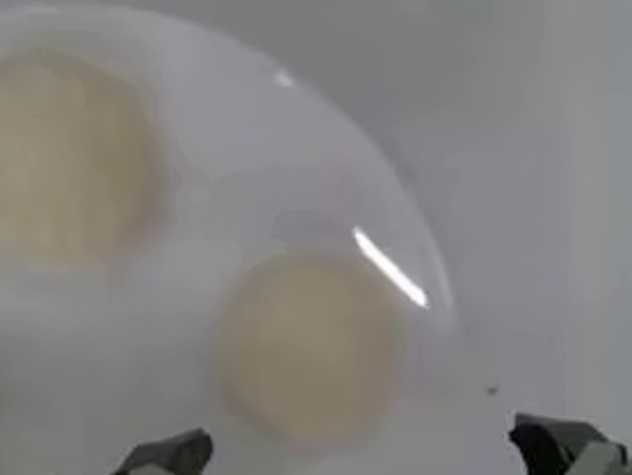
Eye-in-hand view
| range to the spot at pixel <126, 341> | 31.1 cm |
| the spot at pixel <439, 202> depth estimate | 40.7 cm |
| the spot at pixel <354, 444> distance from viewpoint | 35.2 cm |
